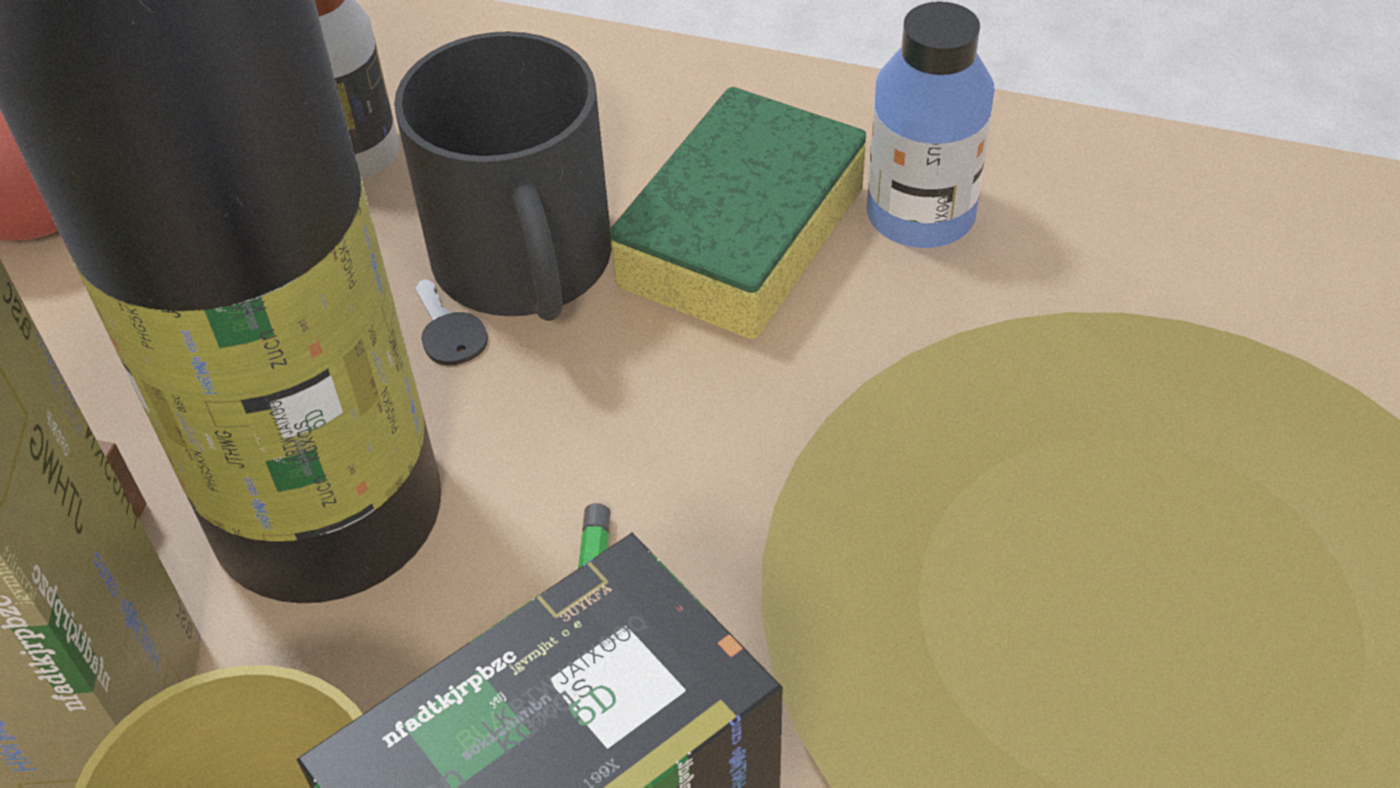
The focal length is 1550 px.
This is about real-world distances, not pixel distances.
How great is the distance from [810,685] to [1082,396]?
0.168 m

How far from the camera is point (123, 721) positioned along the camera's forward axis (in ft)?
1.422

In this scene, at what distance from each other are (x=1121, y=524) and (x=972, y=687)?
0.296 ft

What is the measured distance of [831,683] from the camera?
518 mm

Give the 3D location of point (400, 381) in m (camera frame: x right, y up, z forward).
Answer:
(-0.101, 0.004, 0.521)

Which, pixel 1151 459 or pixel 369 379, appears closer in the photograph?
pixel 369 379

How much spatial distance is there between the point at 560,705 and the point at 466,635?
20.5cm

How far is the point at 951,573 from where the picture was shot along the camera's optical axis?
1.818ft

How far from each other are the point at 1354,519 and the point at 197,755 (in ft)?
1.322

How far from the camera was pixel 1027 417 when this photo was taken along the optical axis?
0.594m

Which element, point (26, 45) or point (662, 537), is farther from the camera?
point (662, 537)

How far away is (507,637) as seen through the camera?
0.362m

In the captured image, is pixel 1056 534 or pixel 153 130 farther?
pixel 1056 534

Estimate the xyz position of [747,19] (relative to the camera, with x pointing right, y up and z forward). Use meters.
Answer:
(0.057, 0.447, 1.846)

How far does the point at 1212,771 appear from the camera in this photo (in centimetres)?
50.3

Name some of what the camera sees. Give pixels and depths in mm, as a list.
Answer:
- bottle (930, 129): 615 mm
- mug (513, 190): 588 mm

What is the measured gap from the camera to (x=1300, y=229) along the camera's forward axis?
2.184 ft

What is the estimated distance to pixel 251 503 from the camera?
0.512 meters
